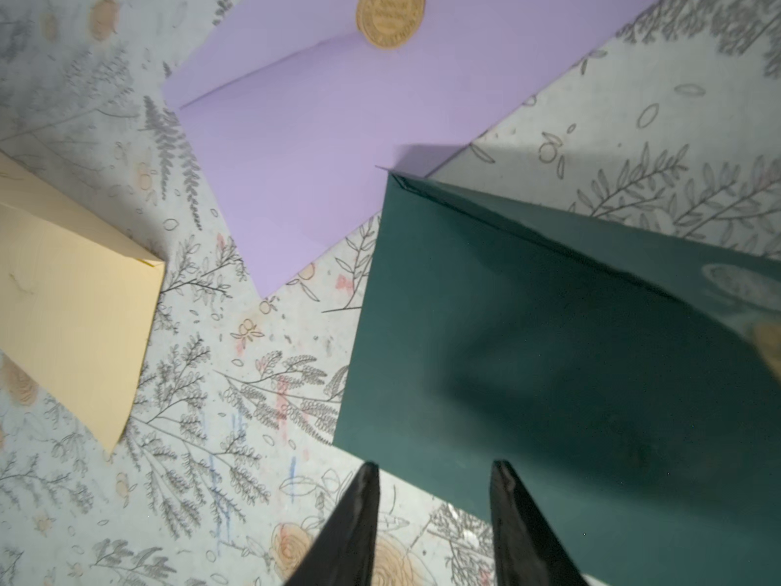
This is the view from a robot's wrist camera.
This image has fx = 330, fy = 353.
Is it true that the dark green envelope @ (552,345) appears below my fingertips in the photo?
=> No.
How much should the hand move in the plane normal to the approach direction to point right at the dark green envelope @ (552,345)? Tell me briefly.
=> Shift 3.9 centimeters to the right and 2.2 centimeters up.
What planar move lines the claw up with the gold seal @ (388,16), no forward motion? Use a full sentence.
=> In the wrist camera view, aligning the jaws with the gold seal @ (388,16) takes a move of 1.9 centimeters to the left and 11.9 centimeters up.
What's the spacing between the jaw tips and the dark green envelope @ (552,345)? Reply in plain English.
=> Distance from the fingertips to the dark green envelope @ (552,345): 5.4 centimeters.
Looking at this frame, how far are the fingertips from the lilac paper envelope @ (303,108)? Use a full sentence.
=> Measured at the fingertips, my distance to the lilac paper envelope @ (303,108) is 14.1 centimeters.
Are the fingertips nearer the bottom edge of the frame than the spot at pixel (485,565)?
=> No.
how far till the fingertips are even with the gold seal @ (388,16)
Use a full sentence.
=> The axial distance from the jaws to the gold seal @ (388,16) is 9.2 centimeters.
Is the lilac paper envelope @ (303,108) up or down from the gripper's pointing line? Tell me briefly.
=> Go up.
